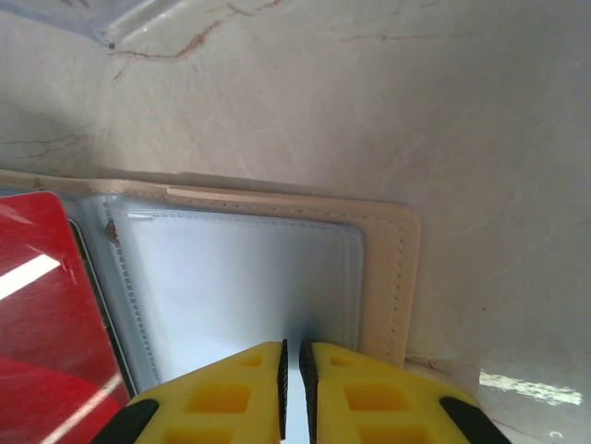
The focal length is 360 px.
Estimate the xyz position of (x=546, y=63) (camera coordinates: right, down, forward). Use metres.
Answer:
(0.039, -0.025, 0.055)

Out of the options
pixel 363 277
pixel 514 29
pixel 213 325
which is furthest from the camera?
pixel 213 325

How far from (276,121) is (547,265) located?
59mm

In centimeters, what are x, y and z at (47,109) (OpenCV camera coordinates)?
(-6.4, -3.0, 9.5)

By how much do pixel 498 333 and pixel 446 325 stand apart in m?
0.010

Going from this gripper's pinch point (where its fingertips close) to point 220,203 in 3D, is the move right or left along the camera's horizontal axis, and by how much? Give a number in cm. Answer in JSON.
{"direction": "left", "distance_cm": 1.8}

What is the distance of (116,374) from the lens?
10.9 cm

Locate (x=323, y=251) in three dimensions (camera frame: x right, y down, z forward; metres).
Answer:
(0.007, 0.006, 0.081)

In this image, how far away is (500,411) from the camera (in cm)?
8.6

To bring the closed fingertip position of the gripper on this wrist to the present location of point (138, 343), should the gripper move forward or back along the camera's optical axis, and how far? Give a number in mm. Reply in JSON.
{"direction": "forward", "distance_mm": 21}

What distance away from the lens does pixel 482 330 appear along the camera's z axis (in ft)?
0.257

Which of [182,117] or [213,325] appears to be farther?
[213,325]

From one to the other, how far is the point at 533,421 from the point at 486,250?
0.047m

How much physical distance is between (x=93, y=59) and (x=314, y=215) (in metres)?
0.063

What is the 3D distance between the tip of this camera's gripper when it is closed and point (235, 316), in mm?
20

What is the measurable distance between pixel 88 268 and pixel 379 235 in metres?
0.083

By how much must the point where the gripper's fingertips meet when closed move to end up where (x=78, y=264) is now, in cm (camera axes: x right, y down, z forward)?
(-5.9, -2.4, 0.6)

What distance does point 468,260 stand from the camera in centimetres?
7.3

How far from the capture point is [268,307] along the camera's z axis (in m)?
0.093

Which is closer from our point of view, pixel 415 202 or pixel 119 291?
pixel 415 202

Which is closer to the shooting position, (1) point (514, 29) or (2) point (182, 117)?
(1) point (514, 29)

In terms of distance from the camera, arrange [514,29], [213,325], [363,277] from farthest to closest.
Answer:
[213,325]
[363,277]
[514,29]

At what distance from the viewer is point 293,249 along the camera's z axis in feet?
0.274

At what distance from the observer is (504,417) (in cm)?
8.6

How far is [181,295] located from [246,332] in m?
0.021

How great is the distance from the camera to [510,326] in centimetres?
7.6

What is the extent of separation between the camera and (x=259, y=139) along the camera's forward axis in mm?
77
